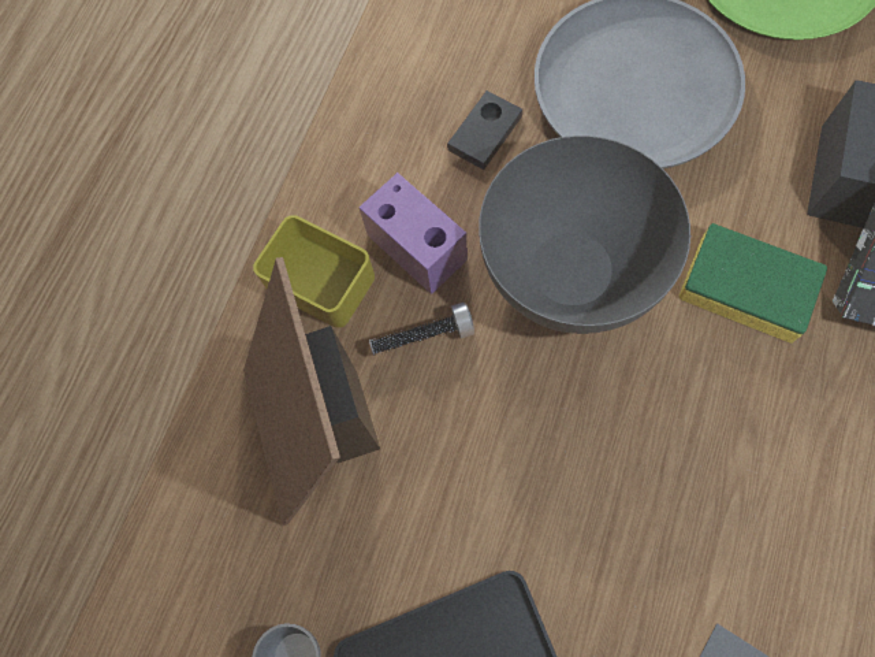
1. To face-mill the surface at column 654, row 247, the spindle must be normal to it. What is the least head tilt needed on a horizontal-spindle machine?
Roughly 35°.
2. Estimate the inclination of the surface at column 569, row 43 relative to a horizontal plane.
Roughly 26°.
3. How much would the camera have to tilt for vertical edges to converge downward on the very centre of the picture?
Roughly 19°.
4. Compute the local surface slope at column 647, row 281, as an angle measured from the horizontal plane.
Roughly 52°.
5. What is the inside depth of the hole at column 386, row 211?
Roughly 0.02 metres.
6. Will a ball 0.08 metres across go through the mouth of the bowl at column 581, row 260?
Yes.
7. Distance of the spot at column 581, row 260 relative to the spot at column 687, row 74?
Roughly 0.23 metres.
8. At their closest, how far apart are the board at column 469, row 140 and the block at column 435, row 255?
Roughly 0.07 metres.
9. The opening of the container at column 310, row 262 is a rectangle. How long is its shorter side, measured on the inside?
Roughly 0.06 metres.
